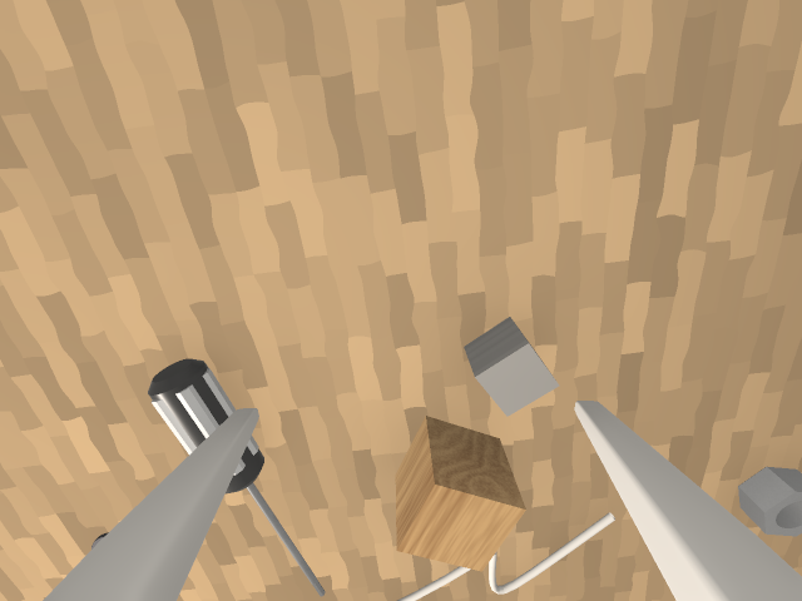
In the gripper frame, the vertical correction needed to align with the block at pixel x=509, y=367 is thirteen millimetres up.
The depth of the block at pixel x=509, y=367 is one hundred twenty-four millimetres.
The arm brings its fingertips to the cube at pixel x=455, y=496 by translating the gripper fourteen millimetres to the right, twenty-seven millimetres down and eleven millimetres back.
